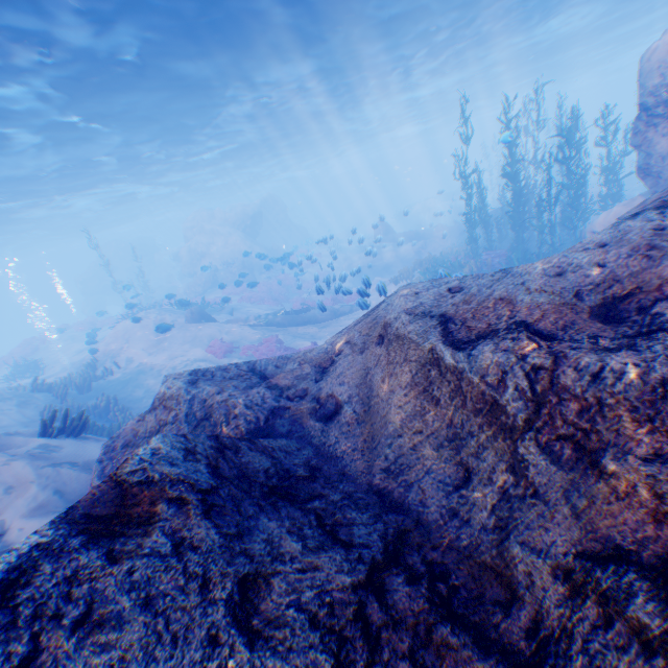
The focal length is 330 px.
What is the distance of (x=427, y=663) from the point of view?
2189 mm

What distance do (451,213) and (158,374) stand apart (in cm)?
4067

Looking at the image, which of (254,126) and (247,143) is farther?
(247,143)

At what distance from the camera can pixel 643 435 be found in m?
2.40

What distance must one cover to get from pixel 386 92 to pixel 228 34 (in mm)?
17193

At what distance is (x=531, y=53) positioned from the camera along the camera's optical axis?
27391 millimetres

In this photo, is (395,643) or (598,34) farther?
(598,34)

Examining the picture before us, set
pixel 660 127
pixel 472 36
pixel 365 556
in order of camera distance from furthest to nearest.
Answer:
pixel 472 36, pixel 660 127, pixel 365 556

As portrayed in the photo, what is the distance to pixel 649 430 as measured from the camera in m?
2.39

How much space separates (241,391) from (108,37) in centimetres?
1348

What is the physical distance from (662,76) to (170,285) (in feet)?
139

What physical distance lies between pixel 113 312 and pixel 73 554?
6740 centimetres

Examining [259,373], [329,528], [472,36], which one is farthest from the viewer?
[472,36]

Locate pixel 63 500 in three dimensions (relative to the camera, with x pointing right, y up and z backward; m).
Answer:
(-4.59, -2.82, -5.66)

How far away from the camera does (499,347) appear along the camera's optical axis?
3379mm

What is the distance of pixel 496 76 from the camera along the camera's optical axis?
31391 millimetres

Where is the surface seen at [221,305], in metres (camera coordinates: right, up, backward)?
(-8.42, 2.15, -25.06)

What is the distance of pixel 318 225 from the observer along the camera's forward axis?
212ft

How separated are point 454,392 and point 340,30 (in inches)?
712

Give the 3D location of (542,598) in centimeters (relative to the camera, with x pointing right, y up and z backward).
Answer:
(143, -182, -230)

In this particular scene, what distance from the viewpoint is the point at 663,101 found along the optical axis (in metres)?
9.08

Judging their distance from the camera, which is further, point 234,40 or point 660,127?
point 234,40

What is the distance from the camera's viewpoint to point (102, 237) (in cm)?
6159
